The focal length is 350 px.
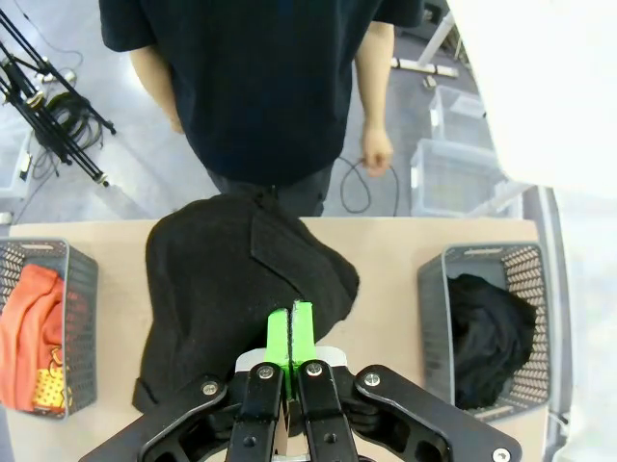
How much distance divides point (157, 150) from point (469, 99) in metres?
1.694

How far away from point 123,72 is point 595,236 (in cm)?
275.9

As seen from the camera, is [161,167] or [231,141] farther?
[161,167]

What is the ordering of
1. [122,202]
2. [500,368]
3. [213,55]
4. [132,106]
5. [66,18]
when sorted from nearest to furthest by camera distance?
[213,55], [500,368], [122,202], [132,106], [66,18]

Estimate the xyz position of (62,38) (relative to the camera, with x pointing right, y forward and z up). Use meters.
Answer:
(-1.745, 1.742, 1.428)

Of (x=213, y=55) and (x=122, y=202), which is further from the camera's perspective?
(x=122, y=202)

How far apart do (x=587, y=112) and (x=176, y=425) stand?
129.7 cm

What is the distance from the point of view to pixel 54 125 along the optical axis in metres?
1.048

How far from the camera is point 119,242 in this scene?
1.977 ft

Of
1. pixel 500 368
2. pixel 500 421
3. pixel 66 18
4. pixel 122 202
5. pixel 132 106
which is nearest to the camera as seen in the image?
pixel 500 421

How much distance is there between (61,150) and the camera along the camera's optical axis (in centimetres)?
141.5

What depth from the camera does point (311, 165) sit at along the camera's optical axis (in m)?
0.712

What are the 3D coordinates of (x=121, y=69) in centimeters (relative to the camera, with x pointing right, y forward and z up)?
(-110.4, 170.9, 101.1)

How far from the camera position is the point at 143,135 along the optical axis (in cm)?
161.4

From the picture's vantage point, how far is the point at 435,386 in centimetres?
53.6

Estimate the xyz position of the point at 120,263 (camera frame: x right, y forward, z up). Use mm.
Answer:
(-351, 593, -44)

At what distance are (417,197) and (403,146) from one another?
343 mm

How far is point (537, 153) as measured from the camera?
0.746 meters

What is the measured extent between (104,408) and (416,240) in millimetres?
680

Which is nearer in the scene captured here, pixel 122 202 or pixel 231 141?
pixel 231 141

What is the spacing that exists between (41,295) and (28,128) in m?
1.659

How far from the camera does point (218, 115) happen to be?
1.664 feet

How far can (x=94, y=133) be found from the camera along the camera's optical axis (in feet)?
5.201
